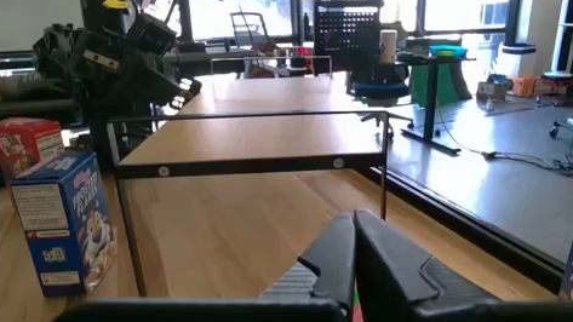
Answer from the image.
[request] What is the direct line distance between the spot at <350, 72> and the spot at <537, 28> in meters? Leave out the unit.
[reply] 3.20
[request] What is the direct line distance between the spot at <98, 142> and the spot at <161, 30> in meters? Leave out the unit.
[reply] 0.23
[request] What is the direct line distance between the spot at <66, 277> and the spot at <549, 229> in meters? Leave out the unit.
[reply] 2.27
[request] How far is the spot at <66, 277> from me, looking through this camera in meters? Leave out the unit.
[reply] 0.38
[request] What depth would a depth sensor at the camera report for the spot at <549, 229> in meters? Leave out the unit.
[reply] 1.97
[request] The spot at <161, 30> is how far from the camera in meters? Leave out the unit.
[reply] 0.56
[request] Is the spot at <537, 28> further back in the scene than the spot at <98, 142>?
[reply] Yes
